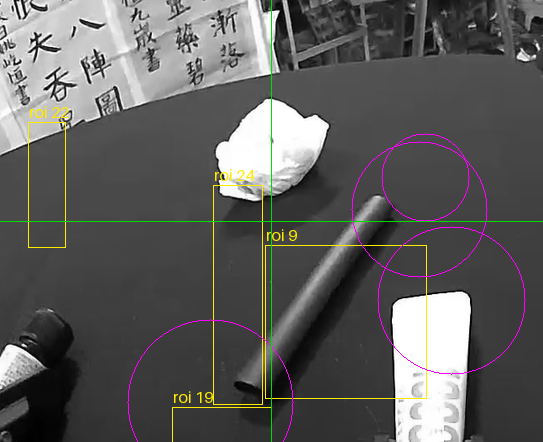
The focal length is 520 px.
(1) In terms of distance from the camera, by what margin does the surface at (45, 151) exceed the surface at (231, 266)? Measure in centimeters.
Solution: about 21.2 cm
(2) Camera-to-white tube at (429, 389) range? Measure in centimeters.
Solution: about 11.7 cm
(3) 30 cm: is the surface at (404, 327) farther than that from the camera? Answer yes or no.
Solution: no
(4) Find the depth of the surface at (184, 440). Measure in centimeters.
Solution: about 15.0 cm
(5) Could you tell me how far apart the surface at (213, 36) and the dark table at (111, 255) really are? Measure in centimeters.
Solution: about 105.2 cm
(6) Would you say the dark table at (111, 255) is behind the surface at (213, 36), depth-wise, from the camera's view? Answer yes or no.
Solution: no
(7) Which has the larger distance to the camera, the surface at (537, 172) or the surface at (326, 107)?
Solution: the surface at (326, 107)
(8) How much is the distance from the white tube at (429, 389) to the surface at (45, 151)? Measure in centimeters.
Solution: about 40.3 cm
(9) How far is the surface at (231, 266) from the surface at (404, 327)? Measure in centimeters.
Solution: about 9.0 cm
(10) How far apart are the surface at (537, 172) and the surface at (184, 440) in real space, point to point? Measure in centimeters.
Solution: about 18.1 cm
